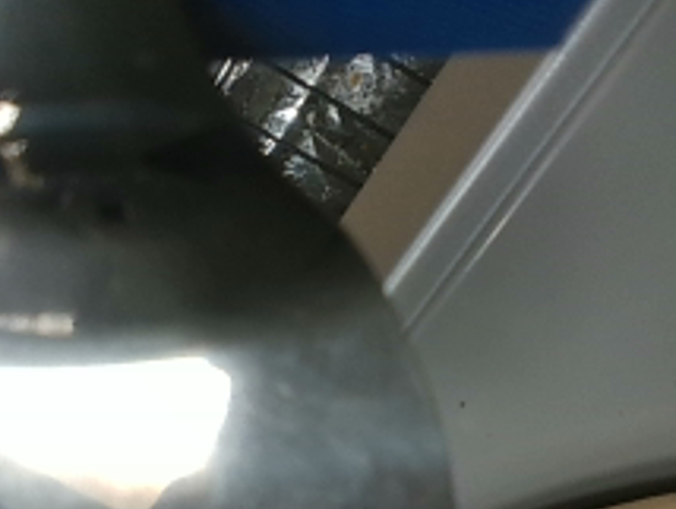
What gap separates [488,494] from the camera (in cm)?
20.1

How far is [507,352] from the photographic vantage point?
186mm

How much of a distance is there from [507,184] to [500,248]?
12 millimetres

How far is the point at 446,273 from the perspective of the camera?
0.584 feet

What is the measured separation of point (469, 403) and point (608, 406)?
2.8 cm

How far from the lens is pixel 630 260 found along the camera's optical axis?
0.584 feet

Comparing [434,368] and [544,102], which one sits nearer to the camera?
[544,102]

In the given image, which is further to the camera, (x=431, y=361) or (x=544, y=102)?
(x=431, y=361)

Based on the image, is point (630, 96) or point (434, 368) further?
point (434, 368)

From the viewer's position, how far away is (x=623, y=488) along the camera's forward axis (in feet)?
0.67

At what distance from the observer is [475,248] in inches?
6.92

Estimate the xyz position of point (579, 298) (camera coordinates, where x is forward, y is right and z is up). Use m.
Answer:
(0.181, 0.045, -0.008)

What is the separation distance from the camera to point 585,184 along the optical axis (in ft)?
0.56

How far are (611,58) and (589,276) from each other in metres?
0.04

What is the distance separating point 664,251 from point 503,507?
0.06m

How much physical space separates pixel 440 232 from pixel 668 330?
49 millimetres

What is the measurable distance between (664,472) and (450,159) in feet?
0.27

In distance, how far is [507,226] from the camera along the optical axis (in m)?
0.17

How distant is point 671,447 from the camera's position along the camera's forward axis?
0.20 metres

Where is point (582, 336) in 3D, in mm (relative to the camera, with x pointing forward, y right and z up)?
(185, 47, -16)

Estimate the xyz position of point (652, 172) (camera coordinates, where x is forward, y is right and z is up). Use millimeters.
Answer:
(170, 54, 14)
